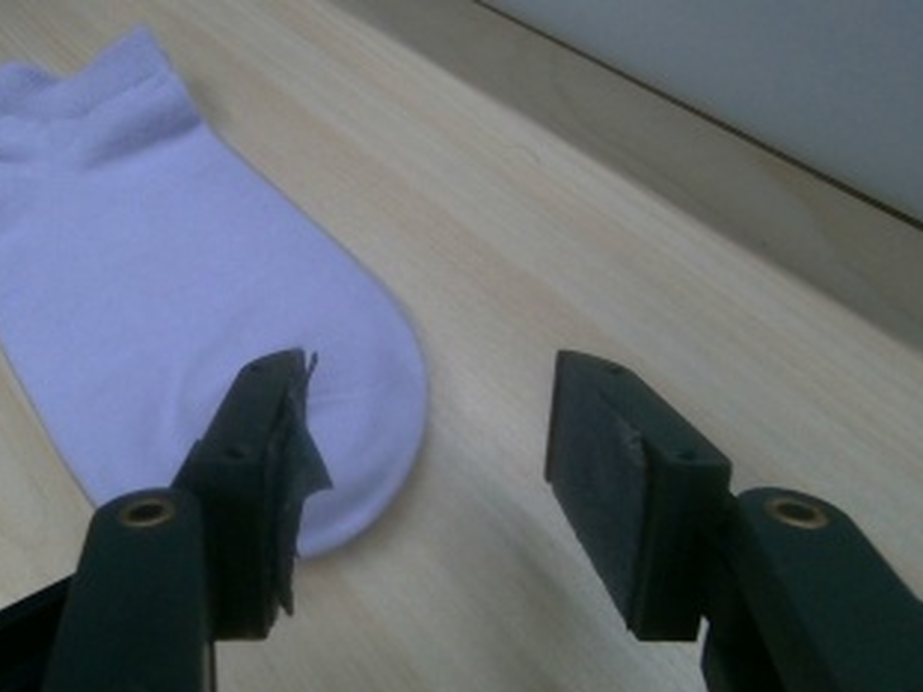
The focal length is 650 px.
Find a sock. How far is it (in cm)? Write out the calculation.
Pixel: (146, 271)
Edge pixels: (43, 420), (284, 196)
Span in the image = √((284 − 43)² + (420 − 196)²) = 329 px
Real span ≈ 8.8 cm
Distance from the camera = focal length × real span / span in the image = 650 × 8.8 / 329 = 17.4 cm
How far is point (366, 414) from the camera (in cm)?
14.8
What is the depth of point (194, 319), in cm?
16.9
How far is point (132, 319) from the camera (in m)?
0.172
